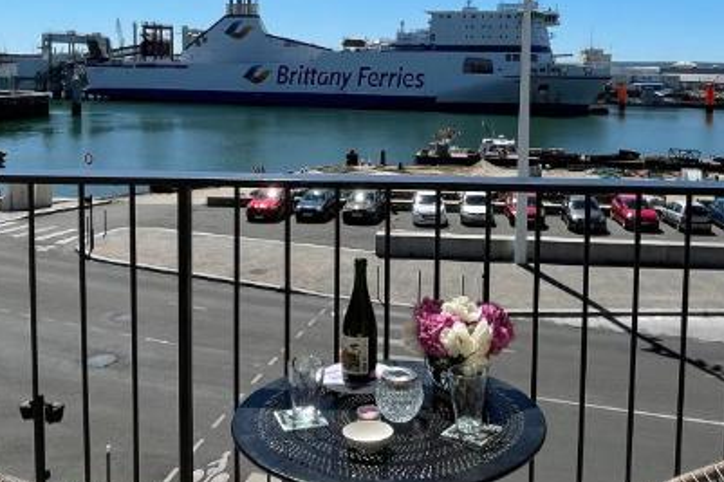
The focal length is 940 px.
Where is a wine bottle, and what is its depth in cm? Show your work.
Pixel: (360, 333)
Edge pixels: (358, 385), (362, 260)
Span in pixels = sqrt((362 - 358)**2 + (385 - 260)**2) = 125 px
True span ~ 28.7 cm
Depth = focal length * true span / span in pixels = 940 * 28.7 / 125 = 215.8 cm
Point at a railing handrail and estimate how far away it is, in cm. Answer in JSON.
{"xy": [349, 181], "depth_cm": 238.2}
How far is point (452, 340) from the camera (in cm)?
204.7
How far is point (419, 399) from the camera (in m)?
2.063
